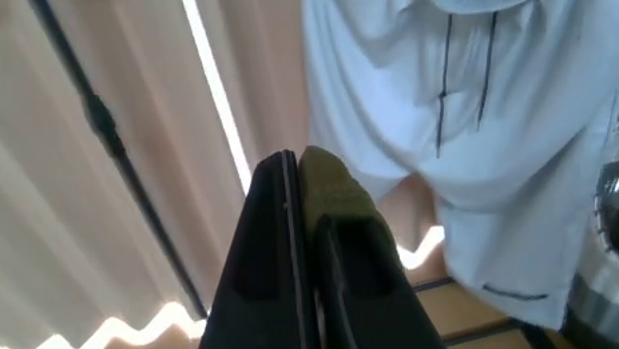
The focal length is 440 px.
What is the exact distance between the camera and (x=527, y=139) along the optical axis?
674 mm

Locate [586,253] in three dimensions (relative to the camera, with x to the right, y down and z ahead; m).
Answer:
(0.466, 0.135, 0.787)

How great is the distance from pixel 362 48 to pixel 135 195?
457 millimetres

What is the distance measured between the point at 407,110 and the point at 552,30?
0.27 metres

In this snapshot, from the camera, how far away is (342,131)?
0.83 meters

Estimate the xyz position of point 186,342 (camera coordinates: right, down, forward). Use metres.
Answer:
(-0.349, 0.475, 1.182)

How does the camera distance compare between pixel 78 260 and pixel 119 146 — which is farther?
pixel 78 260

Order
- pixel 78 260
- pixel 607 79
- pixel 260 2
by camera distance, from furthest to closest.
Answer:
pixel 78 260 → pixel 260 2 → pixel 607 79

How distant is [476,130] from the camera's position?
2.365 feet

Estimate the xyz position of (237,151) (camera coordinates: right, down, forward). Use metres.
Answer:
(-0.162, -0.049, 0.949)

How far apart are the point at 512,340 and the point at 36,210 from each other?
1.14 m

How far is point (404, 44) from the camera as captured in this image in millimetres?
737

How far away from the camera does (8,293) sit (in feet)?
3.38

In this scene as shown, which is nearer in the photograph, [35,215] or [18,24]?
[18,24]

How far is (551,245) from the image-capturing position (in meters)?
0.80

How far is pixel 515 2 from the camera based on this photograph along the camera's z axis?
581mm

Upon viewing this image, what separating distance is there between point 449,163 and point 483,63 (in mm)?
191

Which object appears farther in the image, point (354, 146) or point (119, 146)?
point (354, 146)

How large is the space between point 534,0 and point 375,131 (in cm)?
33.6

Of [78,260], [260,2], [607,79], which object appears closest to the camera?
[607,79]

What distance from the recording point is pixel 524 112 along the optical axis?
0.66m

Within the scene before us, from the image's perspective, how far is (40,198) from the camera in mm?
889

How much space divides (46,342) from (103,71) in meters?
0.90
